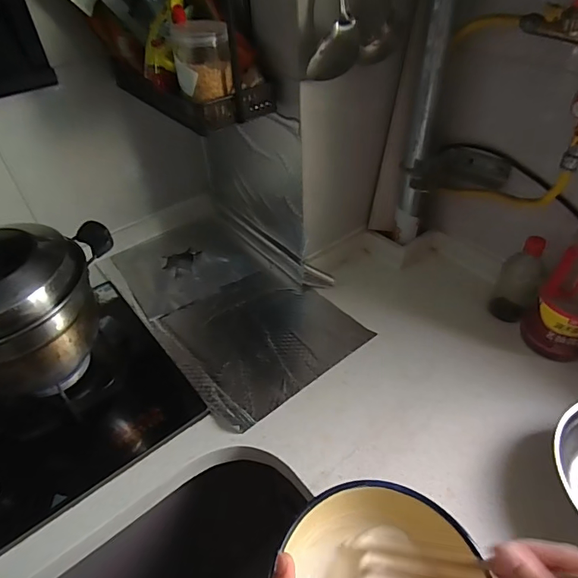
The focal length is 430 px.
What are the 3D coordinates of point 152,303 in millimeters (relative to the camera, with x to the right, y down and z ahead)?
(-304, 32, 957)

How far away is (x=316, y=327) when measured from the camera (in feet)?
2.916

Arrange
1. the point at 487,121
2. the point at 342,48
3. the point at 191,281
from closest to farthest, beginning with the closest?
1. the point at 342,48
2. the point at 487,121
3. the point at 191,281

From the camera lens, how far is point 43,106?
879 millimetres

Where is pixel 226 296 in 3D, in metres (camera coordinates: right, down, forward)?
(-0.140, 0.017, 0.960)

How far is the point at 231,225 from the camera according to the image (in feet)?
3.660

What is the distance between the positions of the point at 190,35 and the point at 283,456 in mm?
659

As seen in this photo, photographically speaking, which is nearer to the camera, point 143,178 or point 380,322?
point 380,322

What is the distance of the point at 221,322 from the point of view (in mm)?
911

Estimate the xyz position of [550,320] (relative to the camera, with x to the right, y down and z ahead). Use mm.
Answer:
(459, 55, 755)

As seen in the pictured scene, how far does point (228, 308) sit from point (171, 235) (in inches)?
12.81

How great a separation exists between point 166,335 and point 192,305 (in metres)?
0.096

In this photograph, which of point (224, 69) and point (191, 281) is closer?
point (224, 69)

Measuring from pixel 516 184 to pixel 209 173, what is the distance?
2.447 feet

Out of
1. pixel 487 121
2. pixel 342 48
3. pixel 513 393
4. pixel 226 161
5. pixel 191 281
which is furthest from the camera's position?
pixel 226 161

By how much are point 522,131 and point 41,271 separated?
0.828 metres

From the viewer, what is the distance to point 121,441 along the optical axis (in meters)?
0.861

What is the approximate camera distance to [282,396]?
2.508ft

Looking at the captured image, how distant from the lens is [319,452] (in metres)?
0.684

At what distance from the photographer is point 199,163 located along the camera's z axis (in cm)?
114.4

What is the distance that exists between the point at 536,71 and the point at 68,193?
0.972m

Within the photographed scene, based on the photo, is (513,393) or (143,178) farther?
(143,178)

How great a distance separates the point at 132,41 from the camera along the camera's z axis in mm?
768
